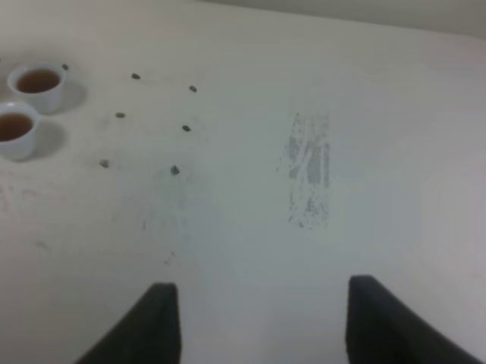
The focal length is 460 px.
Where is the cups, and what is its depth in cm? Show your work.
Pixel: (37, 82)
Edge pixels: (36, 64), (36, 109)
Size in pixels = 109 − 64 = 45 px
Real size ≈ 5.1 cm
Depth = focal length × real size ÷ size in pixels = 460 × 5.1 ÷ 45 = 52.1 cm
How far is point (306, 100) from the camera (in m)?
0.569
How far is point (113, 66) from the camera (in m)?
0.575
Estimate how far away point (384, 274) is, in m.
0.421
